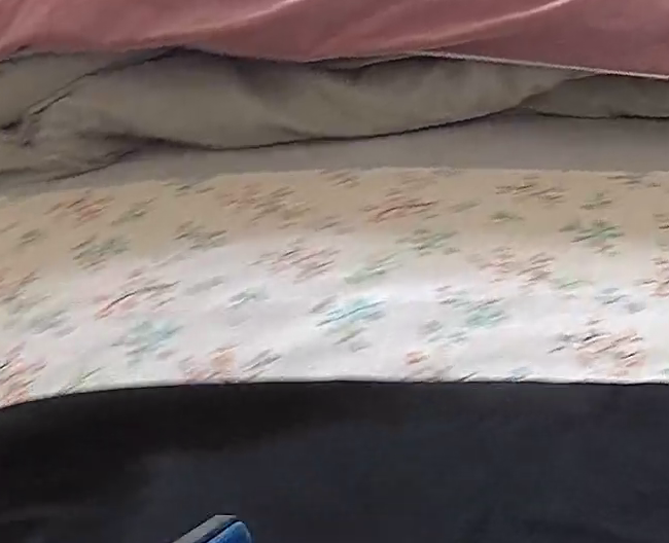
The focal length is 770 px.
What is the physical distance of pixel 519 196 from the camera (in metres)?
0.523

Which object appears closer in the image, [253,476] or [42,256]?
[253,476]

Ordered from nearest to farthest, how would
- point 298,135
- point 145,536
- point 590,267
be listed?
point 145,536, point 590,267, point 298,135

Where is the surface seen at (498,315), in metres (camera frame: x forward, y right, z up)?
(0.414, 0.090, -0.024)

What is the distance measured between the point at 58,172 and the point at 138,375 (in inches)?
10.31

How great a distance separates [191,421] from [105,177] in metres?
0.308

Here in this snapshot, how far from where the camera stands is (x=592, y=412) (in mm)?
340

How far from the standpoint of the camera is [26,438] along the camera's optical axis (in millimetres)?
307

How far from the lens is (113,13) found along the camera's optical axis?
0.521 meters

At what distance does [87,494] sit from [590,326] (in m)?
0.275

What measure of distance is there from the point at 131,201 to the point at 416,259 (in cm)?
21.6

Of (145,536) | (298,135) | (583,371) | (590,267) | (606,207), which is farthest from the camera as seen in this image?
(298,135)

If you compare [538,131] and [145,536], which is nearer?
[145,536]

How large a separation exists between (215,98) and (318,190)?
117mm

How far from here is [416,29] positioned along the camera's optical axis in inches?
21.41

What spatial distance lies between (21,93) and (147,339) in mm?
275

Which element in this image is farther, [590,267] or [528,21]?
[528,21]

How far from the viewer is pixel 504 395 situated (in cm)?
35.2

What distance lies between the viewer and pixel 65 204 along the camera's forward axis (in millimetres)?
543

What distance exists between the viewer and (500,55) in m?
0.559

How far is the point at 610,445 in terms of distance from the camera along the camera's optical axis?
0.322 m

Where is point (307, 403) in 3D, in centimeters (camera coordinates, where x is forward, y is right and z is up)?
(33.2, -1.3, -5.7)

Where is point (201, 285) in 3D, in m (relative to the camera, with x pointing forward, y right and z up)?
(0.448, -0.079, -0.007)
